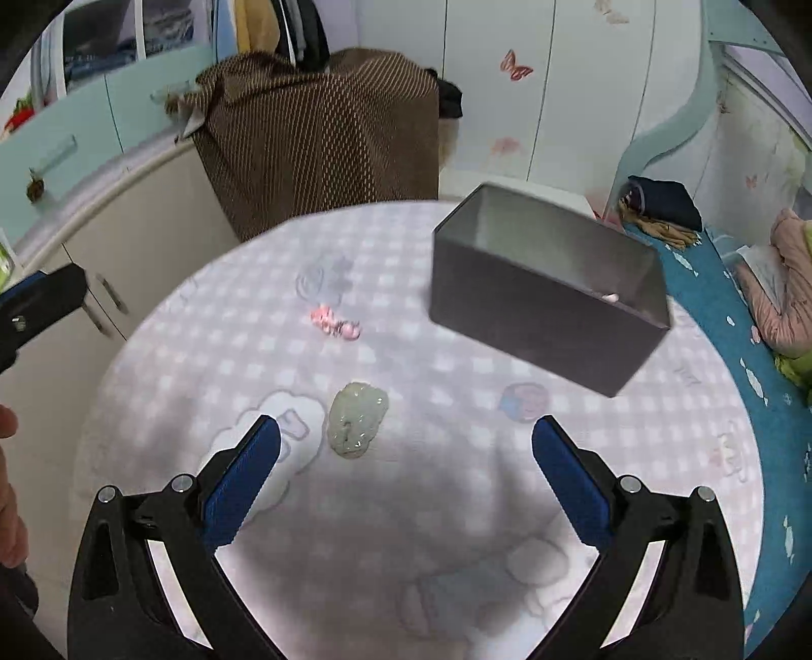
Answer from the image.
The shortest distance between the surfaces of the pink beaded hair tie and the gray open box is 2 inches.
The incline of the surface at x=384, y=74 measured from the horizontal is 53 deg.
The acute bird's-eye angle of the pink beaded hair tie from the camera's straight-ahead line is 54 deg.
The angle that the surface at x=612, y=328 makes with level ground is 90 deg.
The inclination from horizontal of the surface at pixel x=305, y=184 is 84 deg.
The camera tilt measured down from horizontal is 49 deg.
